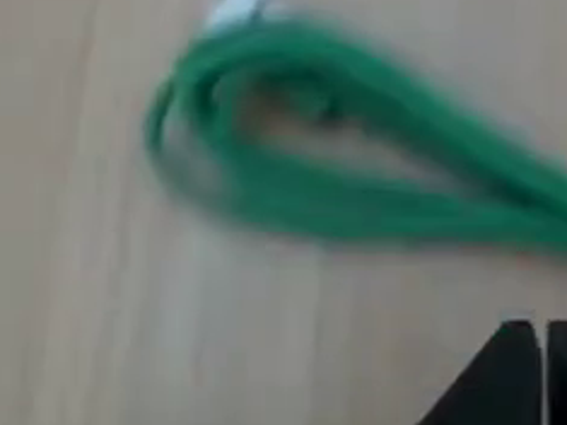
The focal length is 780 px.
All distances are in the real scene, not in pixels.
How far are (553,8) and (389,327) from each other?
67mm

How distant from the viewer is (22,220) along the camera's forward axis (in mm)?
150

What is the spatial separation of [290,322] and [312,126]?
0.035 meters

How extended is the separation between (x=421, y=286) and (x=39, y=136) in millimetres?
73

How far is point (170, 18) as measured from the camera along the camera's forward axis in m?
0.154

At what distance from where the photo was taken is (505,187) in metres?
0.130

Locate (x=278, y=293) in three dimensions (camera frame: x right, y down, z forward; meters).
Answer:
(0.000, 0.014, 0.138)

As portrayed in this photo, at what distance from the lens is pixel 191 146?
14.4 cm

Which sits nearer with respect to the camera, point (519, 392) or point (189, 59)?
point (519, 392)

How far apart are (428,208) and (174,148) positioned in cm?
4.7

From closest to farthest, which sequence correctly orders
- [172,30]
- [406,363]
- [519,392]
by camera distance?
1. [519,392]
2. [406,363]
3. [172,30]

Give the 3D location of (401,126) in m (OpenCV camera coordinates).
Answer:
(0.021, -0.015, 0.135)

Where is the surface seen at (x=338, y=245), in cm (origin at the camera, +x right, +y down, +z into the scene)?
(1.0, 0.6, 13.8)

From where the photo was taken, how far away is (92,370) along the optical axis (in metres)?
0.141

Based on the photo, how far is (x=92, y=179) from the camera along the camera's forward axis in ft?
0.489

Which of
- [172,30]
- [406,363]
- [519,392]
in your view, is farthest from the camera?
[172,30]

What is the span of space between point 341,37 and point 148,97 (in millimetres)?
38

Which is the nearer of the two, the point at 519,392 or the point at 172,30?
the point at 519,392

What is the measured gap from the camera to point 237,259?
5.55 inches

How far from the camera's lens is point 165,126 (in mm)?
146

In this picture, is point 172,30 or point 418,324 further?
point 172,30

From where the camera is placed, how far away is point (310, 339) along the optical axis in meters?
0.136

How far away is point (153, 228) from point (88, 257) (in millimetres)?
12
